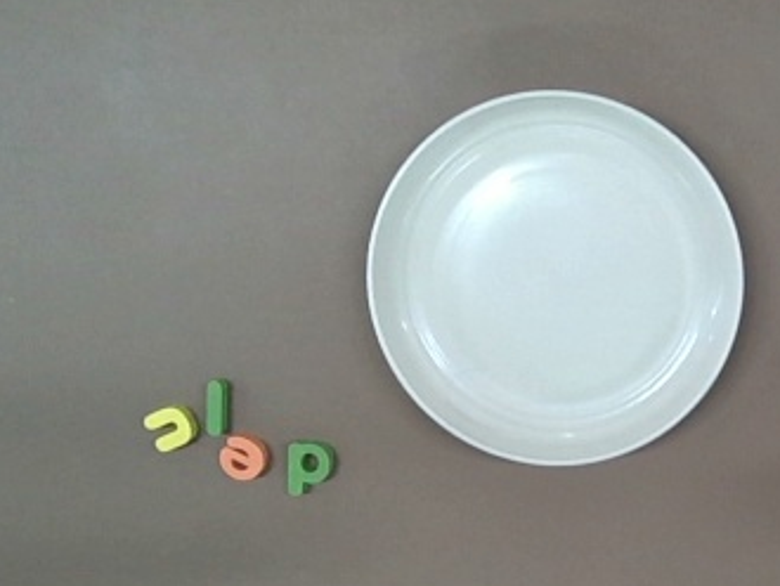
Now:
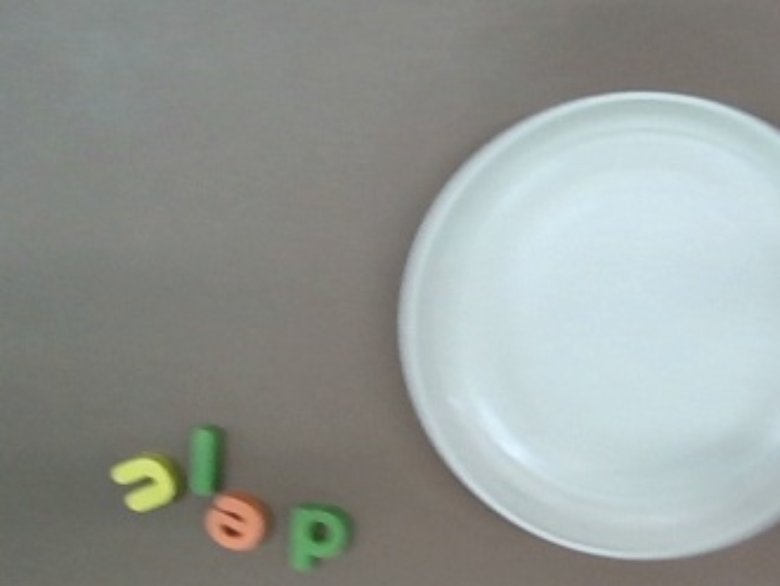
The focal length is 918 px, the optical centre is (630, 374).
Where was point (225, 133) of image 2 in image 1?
[228, 142]
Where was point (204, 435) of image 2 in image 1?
[216, 387]
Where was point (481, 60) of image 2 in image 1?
[422, 75]
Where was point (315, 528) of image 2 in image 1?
[307, 459]
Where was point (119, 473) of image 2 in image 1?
[149, 421]
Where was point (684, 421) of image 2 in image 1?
[599, 356]
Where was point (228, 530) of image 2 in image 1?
[236, 464]
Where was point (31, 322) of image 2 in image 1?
[79, 300]
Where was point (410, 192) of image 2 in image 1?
[372, 181]
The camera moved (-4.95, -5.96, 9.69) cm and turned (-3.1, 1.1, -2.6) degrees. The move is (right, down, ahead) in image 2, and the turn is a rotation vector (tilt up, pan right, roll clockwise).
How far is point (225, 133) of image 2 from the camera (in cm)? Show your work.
Match in image 1: (228, 142)
Lens distortion: small
Corrected for the turn = (228, 142) rotated by (3.1, -1.1, 2.6) degrees = (213, 67)
Shift in y = 67 − 133 = -66 px
Pixels from centre = 67 − 374 = -307 px
Depth = (focal length × move down − pixels from centre × move ahead) / shift = (918 × (-5.96) − (-307) × 9.69) / (-66) = (-5471.28 − (-2974.83)) / (-66) = -2496.45 / (-66) = 37.8 cm
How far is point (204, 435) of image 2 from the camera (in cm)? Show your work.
Match in image 1: (216, 387)
Lens distortion: small
Corrected for the turn = (216, 387) rotated by (3.1, -1.1, 2.6) degrees = (195, 318)
Shift in y = 318 − 435 = -117 px
Pixels from centre = 318 − 374 = -56 px
Depth = (focal length × move down − pixels from centre × move ahead) / shift = (918 × (-5.96) − (-56) × 9.69) / (-117) = (-5471.28 − (-542.64)) / (-117) = -4928.64 / (-117) = 42.1 cm
